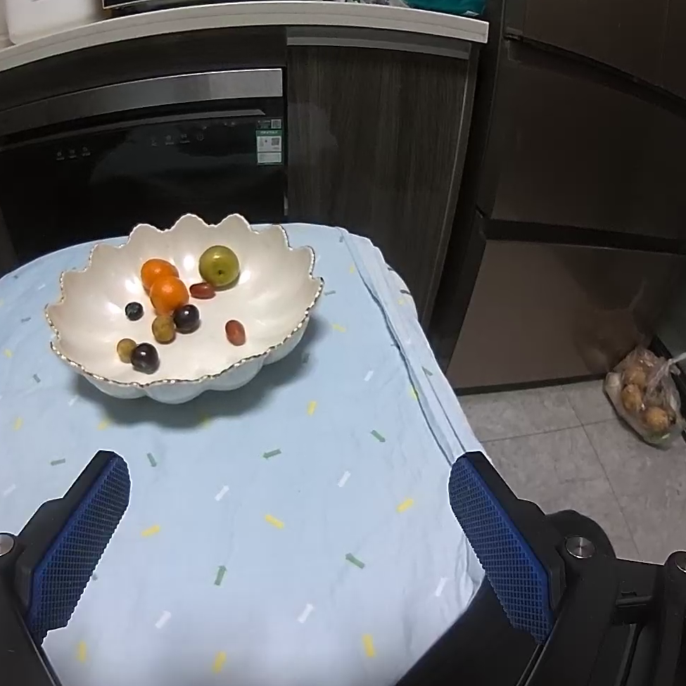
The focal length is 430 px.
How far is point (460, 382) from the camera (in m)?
0.96
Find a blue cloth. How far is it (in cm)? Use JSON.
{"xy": [248, 521], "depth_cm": 30.0}
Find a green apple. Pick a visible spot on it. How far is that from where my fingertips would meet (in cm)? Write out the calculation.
Where the fingertips would meet: at (292, 449), depth ≈ 12.9 cm
Green apple: at (220, 266), depth ≈ 49.0 cm
Forward = object depth − fingertip depth = 49.0 − 12.9 = 36.1 cm
Right of the fingertips ≈ -8.0 cm
Down from the fingertips ≈ -11.0 cm
Straight-line distance = √(forward² + right² + down²) = √(36.1² + (-8.0)² + (-11.0)²) = 38.6 cm
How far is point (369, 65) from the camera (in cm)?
61.0
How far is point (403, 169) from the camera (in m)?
0.74
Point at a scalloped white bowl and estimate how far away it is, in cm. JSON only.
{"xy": [283, 275], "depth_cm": 48.4}
